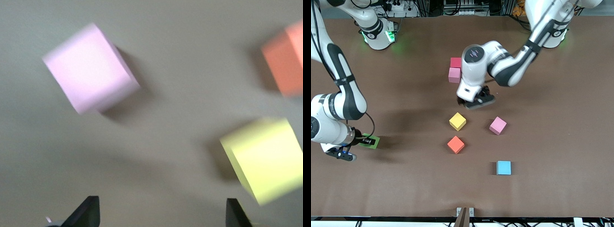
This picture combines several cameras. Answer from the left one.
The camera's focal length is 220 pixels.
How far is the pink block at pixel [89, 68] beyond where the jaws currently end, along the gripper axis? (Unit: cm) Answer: 5.3 cm or so.
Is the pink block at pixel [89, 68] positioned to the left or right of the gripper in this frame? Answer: Hmm, left.
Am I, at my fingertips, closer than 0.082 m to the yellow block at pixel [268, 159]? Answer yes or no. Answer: no
